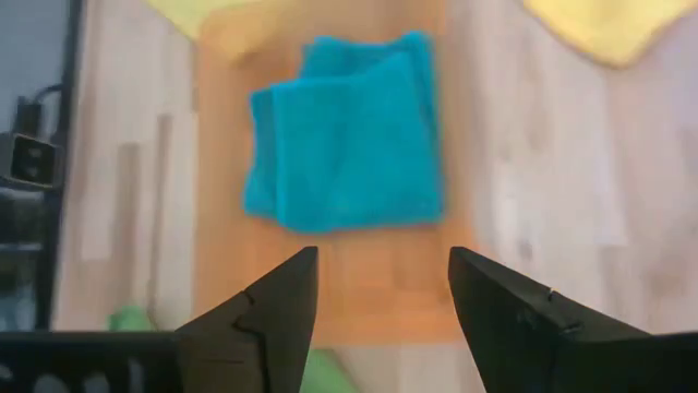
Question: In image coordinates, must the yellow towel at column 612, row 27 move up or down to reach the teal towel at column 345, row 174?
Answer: down

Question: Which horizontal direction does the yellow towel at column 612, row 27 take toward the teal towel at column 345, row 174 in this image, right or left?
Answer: left

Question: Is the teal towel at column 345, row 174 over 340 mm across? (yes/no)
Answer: no

